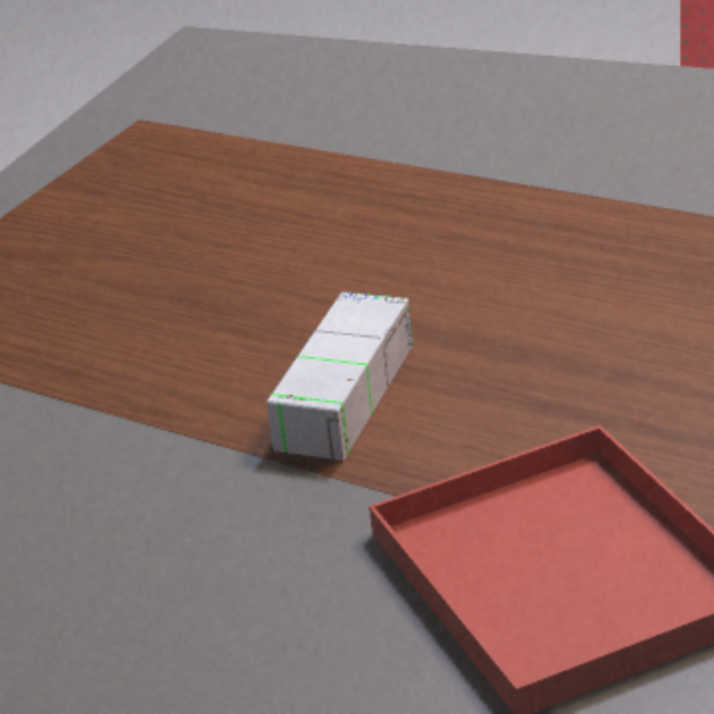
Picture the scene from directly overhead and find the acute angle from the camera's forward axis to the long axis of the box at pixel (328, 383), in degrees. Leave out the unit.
23
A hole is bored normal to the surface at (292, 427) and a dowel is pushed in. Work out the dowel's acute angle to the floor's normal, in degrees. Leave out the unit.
90
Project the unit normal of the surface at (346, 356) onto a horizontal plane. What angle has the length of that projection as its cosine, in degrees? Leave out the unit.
90
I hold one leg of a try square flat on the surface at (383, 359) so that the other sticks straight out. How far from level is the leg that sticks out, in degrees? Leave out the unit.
1
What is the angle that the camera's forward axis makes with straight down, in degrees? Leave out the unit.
58
